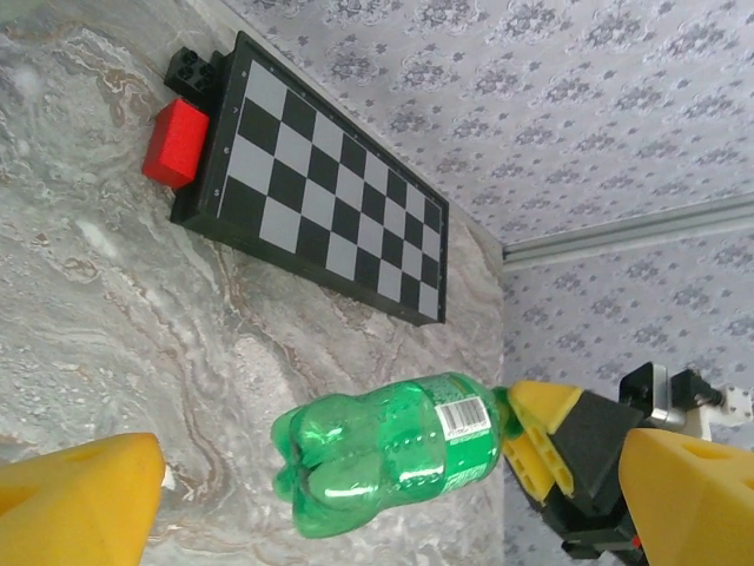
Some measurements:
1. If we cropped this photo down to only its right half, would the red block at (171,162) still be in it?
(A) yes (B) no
B
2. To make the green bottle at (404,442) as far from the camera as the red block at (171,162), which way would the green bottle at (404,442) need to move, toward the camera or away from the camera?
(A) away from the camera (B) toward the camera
A
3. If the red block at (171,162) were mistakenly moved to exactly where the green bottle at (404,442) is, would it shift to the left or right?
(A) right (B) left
A
